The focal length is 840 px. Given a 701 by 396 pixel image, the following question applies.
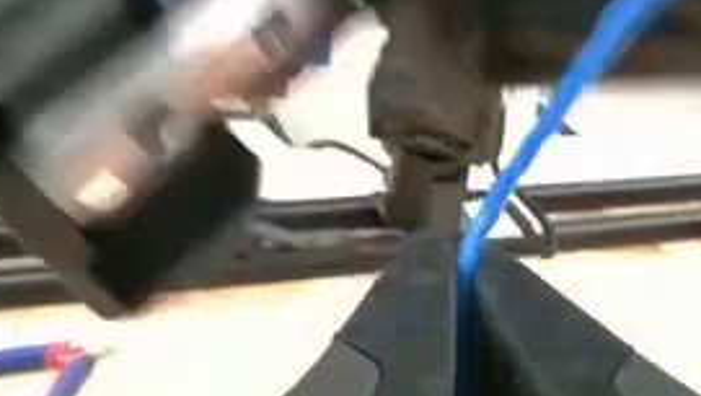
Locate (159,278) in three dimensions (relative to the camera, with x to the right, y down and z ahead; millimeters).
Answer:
(-26, 11, 118)

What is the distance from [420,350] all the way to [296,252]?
48.1 cm

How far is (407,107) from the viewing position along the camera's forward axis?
52.8 centimetres

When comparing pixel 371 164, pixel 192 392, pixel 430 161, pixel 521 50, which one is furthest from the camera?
pixel 371 164

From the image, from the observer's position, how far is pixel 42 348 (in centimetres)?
46.3

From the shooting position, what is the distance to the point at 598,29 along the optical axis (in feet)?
0.367

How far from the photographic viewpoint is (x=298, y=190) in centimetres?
64.8

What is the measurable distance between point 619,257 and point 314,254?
23.6cm

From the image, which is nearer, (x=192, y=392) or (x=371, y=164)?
(x=192, y=392)

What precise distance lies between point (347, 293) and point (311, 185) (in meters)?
0.132

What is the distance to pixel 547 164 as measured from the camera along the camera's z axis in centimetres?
73.3

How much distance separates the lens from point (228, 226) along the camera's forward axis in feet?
0.416

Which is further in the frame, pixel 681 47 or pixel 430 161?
pixel 430 161

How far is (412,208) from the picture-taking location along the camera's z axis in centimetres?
58.2

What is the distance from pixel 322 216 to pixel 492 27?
0.487 meters

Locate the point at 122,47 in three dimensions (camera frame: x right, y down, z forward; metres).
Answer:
(-0.028, -0.018, 0.102)

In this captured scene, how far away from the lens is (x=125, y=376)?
468 mm

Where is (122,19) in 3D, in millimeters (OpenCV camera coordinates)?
(-27, -22, 100)

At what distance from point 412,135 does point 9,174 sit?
464 millimetres

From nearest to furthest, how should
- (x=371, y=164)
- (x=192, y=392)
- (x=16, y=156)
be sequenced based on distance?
(x=16, y=156), (x=192, y=392), (x=371, y=164)

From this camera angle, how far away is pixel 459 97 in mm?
125

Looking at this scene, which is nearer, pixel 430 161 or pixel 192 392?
pixel 192 392

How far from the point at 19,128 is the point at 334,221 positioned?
51.1 cm
